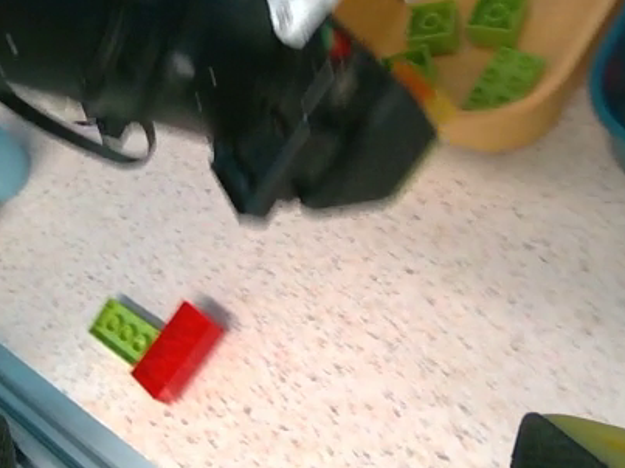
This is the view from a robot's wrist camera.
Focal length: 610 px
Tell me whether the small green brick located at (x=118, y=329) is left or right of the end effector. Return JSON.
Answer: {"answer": "left"}
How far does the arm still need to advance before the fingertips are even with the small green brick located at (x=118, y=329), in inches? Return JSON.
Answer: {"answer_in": 11.9}
